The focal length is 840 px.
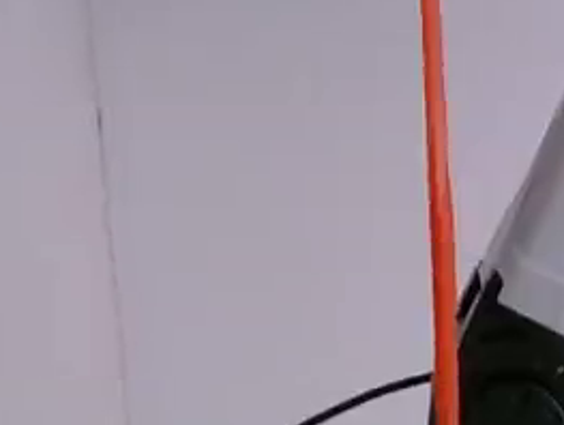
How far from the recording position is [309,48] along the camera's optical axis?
796 millimetres

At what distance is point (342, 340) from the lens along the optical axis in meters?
0.859

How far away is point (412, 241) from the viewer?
0.819 metres

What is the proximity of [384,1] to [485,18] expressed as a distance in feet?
0.312

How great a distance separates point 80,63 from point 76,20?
39 mm

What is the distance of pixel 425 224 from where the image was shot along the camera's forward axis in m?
0.813

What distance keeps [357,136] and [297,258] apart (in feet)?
0.449

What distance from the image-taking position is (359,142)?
2.647 feet

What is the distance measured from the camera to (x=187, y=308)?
0.877 m

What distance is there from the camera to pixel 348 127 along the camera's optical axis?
2.643 ft

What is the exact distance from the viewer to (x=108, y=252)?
2.852 ft

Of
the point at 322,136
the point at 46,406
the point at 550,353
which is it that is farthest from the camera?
the point at 322,136

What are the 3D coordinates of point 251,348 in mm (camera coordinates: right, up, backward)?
(-28, -138, -878)

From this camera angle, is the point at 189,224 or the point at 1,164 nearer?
the point at 1,164

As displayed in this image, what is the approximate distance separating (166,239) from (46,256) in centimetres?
14.6

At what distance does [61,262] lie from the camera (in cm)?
77.0

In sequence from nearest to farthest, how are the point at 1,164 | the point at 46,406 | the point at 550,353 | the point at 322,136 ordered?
the point at 550,353
the point at 1,164
the point at 46,406
the point at 322,136

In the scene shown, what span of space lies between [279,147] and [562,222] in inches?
22.46

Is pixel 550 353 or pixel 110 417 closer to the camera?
pixel 550 353

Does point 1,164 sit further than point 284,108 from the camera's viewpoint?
No

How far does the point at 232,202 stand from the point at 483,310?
0.586 meters

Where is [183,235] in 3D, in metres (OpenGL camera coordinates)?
(-0.094, -0.022, -0.860)

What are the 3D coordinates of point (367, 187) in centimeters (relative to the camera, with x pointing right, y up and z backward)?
(8.4, 2.4, -81.5)
